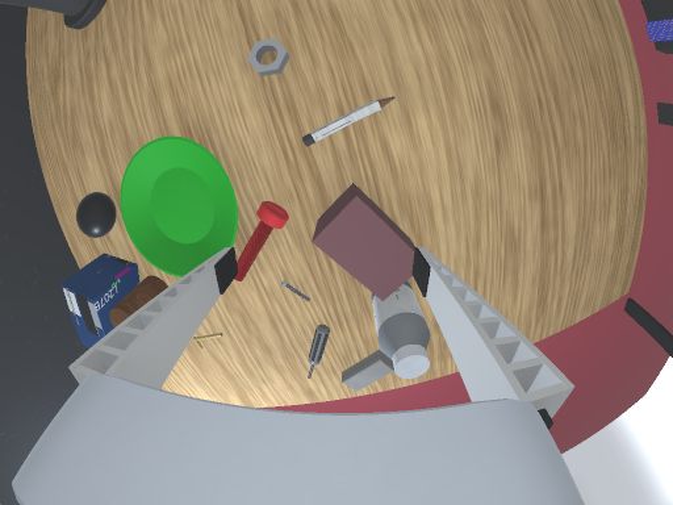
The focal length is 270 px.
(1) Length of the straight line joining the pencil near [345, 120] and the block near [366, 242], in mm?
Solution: 112mm
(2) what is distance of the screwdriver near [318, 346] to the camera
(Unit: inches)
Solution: 12.7in
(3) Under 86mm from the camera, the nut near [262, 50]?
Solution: no
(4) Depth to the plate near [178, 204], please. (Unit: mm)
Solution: 263mm
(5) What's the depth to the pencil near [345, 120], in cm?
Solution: 22.5cm
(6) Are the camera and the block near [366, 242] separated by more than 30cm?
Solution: no
